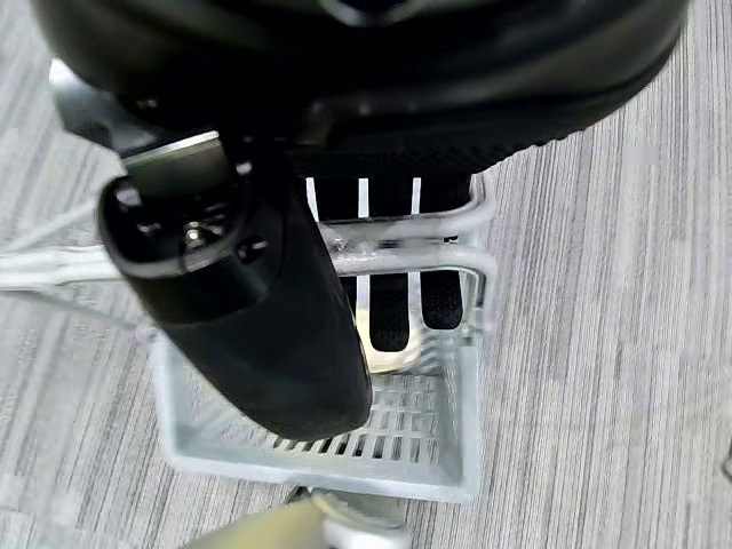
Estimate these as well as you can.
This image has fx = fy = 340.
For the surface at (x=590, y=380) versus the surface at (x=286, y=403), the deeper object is the surface at (x=590, y=380).
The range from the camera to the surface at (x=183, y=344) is 0.056 meters.
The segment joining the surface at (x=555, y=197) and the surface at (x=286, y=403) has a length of 0.692 meters.
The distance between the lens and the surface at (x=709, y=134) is 0.652 meters.
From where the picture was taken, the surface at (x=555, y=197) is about 0.631 meters away.
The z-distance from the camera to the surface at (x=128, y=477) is 0.571 meters.
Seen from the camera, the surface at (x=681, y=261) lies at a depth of 0.607 meters.
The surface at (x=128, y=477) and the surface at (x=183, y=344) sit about 0.701 meters from each other.
